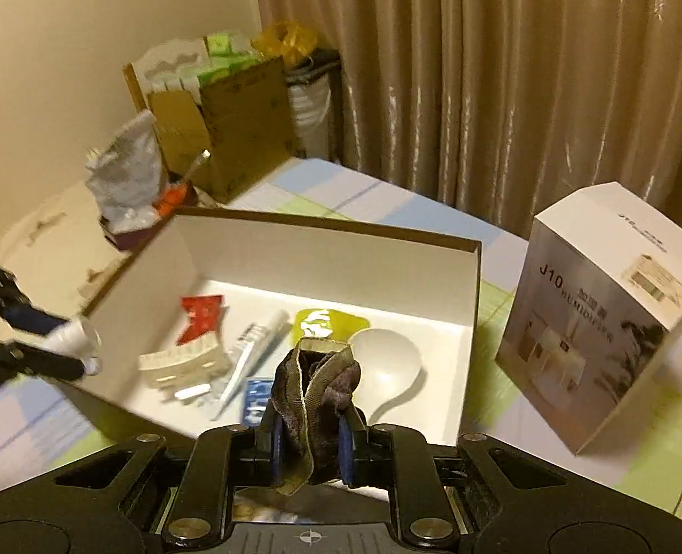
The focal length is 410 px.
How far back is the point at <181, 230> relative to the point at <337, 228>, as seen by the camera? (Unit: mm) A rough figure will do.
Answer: 63
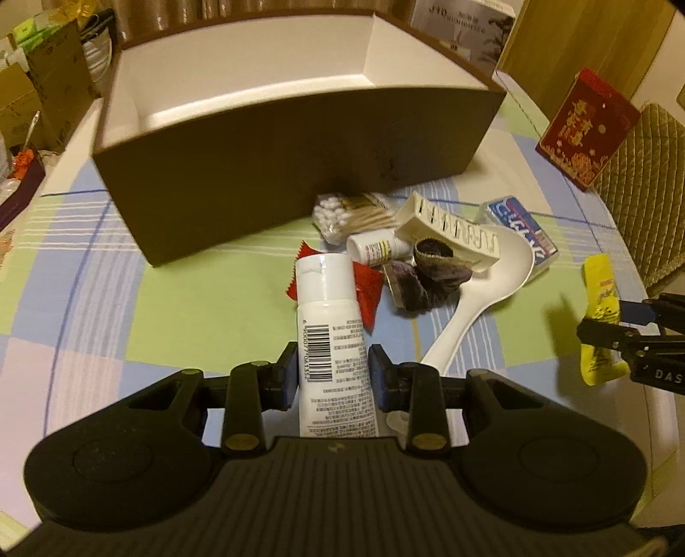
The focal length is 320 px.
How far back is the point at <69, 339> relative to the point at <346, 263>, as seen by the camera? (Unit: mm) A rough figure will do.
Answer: 40
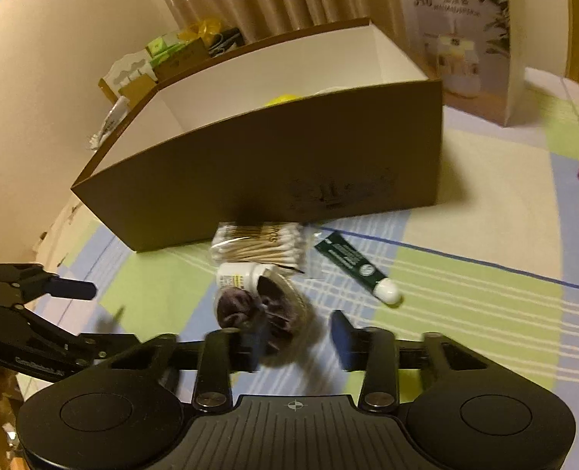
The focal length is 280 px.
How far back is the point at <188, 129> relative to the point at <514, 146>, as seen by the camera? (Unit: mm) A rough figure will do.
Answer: 216
